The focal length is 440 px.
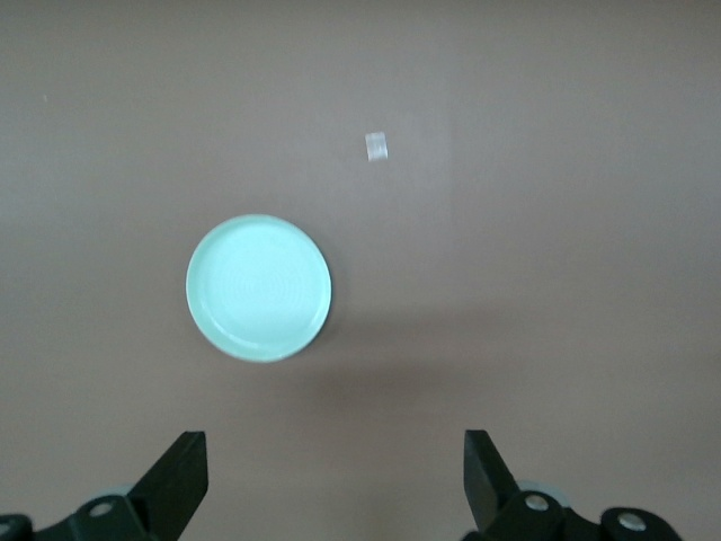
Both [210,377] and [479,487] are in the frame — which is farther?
[210,377]

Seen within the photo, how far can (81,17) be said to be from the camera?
52.4 cm

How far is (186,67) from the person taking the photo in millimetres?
529

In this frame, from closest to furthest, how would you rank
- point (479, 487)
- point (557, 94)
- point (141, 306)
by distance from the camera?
1. point (479, 487)
2. point (557, 94)
3. point (141, 306)

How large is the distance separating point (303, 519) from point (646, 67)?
0.738m

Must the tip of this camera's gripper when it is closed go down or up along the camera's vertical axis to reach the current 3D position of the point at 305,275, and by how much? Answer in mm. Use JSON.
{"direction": "up", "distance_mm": 62}

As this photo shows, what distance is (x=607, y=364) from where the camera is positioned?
22.51 inches

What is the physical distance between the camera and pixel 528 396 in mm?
582

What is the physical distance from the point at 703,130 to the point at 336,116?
0.444 metres

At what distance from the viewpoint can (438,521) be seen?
24.17 inches

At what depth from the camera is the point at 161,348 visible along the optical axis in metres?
0.588

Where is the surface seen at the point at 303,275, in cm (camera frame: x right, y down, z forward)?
(-7.7, 0.0, 56.1)

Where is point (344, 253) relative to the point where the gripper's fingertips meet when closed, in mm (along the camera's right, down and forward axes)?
(-15, -91, 396)

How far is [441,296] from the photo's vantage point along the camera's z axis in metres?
0.565

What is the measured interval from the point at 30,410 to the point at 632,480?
2.762 ft

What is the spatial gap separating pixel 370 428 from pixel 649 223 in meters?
0.447

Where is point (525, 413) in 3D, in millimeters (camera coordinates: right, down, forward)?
(218, 186, 586)

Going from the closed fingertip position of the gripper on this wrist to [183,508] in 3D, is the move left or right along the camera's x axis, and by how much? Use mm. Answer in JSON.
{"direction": "left", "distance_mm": 44}

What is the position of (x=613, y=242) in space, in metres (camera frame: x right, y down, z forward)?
(0.314, -0.041, 0.547)

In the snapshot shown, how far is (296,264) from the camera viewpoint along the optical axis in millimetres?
559

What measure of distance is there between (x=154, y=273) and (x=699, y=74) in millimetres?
713

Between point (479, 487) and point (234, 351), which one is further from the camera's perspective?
point (234, 351)

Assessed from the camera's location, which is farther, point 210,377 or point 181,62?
point 210,377

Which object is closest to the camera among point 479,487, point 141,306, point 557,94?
point 479,487

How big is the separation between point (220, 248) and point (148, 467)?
1.102 ft

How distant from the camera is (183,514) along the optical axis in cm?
13.1

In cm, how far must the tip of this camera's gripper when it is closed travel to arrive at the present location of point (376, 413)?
44.7
